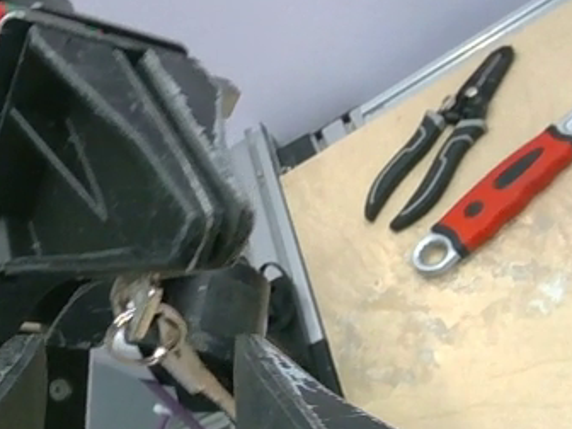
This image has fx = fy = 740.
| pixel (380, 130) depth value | 663 mm |
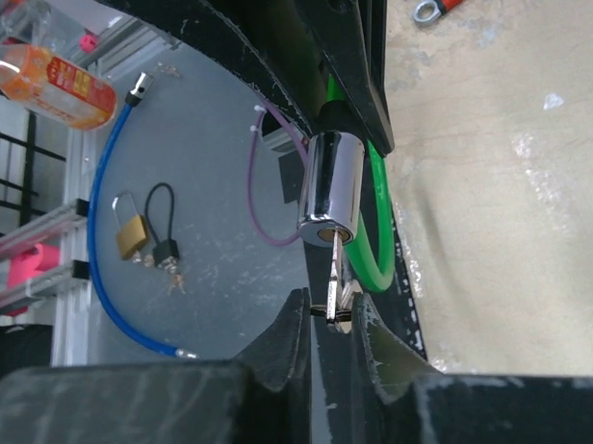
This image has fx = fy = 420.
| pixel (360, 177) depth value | 152 mm |
